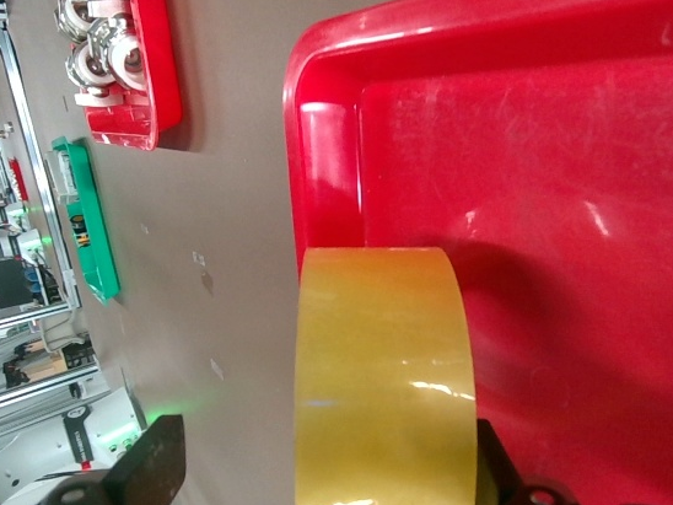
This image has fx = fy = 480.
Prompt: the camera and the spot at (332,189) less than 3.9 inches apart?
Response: No.

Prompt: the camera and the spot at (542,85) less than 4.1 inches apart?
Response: No.

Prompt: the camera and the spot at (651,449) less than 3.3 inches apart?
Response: No.

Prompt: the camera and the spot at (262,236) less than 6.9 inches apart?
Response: No.

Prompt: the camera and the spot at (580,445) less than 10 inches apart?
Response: Yes.

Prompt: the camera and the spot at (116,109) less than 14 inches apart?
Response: No.

